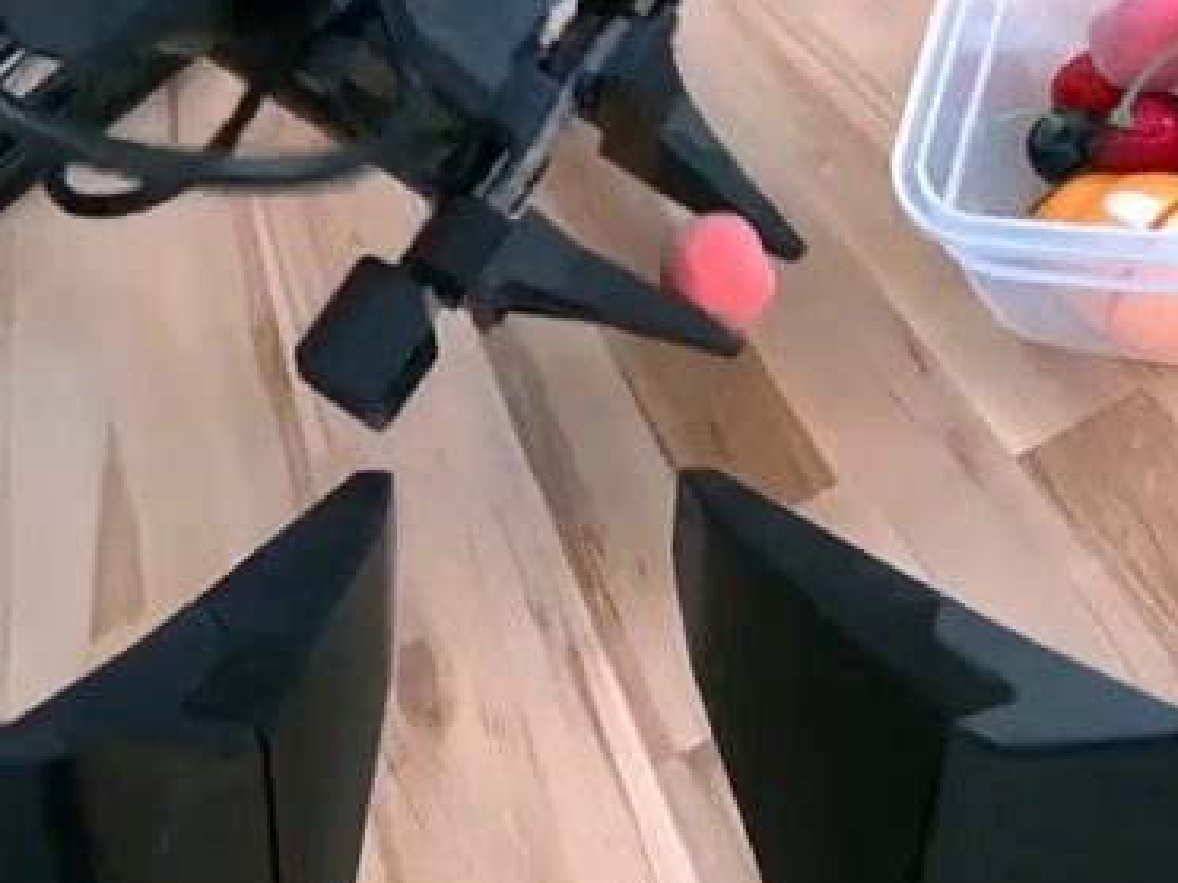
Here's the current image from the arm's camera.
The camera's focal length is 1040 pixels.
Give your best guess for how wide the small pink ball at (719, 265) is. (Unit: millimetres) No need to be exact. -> 31 millimetres
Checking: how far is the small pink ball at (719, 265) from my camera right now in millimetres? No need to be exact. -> 281 millimetres
